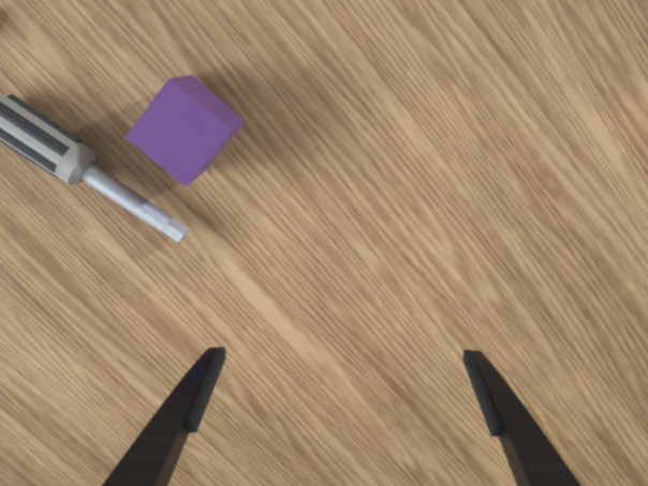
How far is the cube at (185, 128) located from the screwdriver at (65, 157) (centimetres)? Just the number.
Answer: 6.3
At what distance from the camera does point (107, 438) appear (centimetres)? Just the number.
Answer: 32.8
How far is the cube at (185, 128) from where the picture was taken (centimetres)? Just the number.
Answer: 23.1
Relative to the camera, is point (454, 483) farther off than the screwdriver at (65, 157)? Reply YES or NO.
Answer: YES
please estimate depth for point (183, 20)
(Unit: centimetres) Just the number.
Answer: 24.7
